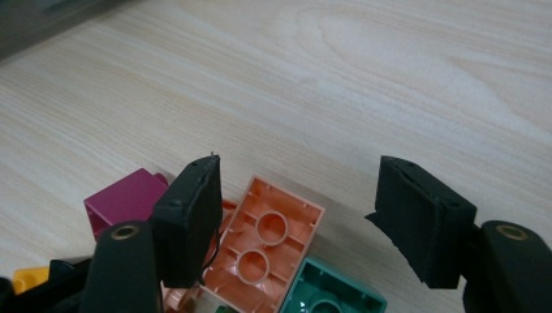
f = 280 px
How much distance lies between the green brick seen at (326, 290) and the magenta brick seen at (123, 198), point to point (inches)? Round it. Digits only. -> 4
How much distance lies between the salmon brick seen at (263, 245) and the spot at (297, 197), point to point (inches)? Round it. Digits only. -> 1
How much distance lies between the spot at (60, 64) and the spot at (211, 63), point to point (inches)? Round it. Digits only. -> 4
